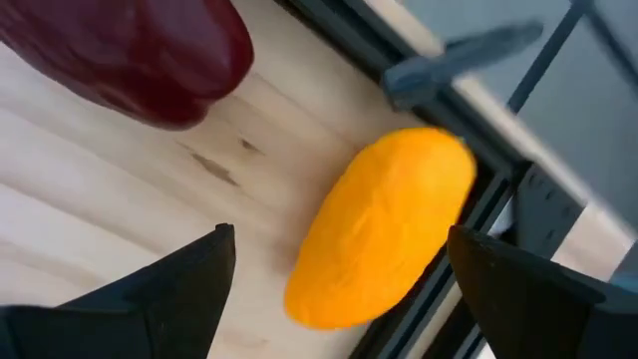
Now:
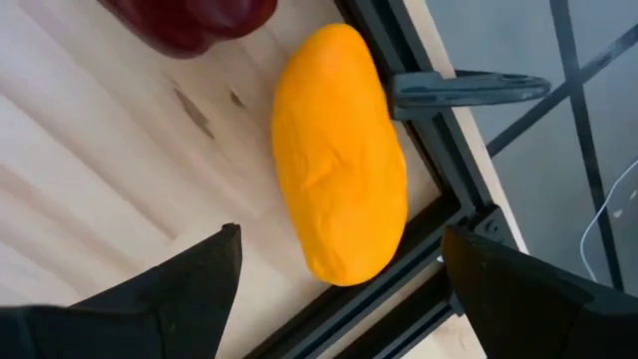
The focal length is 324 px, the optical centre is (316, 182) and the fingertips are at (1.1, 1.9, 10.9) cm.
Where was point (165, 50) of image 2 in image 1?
[171, 126]
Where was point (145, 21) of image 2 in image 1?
[146, 109]
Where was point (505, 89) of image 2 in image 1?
[497, 45]
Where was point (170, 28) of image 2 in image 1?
[168, 106]
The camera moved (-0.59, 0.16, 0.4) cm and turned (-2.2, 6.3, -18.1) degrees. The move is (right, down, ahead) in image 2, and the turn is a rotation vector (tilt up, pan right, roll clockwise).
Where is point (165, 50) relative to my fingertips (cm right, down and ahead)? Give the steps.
In image 1: (171, 126)
Lens distortion: small, but the shift is too small to rely on once the turn is undone
Depth ≈ 10.5 cm
Right of the camera = (x - centre x) * depth / focal length = (165 - 316) * 10.5 / 324 = -4.9 cm
Down from the camera = (y - centre y) * depth / focal length = (50 - 182) * 10.5 / 324 = -4.3 cm
Offset = (right, down, depth) - fingertips = (-4.9, -4.3, 10.5) - (1.1, 1.9, 10.9) = (-6.0, -6.2, -0.4) cm
Between the fingers? no
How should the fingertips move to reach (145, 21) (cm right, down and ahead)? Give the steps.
In image 1: (146, 109)
Lens distortion: small
With the camera's turn undone = (146, 109) rotated by (2.2, -6.3, 18.1) degrees = (132, 32)
Parallax in x = 132 - 145 = -13 px
Pixels from centre = 132 - 316 = -184 px
Depth = (focal length * move right - pixels from centre * move ahead) / parallax = (324 * (-0.59) - (-184) * 0.4) / (-13) = (-191.16 - (-73.6)) / (-13) = -117.56 / (-13) = 9.0 cm
Right of the camera = (x - centre x) * depth / focal length = (145 - 316) * 9.0 / 324 = -4.8 cm
Down from the camera = (y - centre y) * depth / focal length = (21 - 182) * 9.0 / 324 = -4.5 cm
Offset = (right, down, depth) - fingertips = (-4.8, -4.5, 9.0) - (1.1, 1.9, 10.9) = (-5.9, -6.4, -1.9) cm
Between the fingers? no
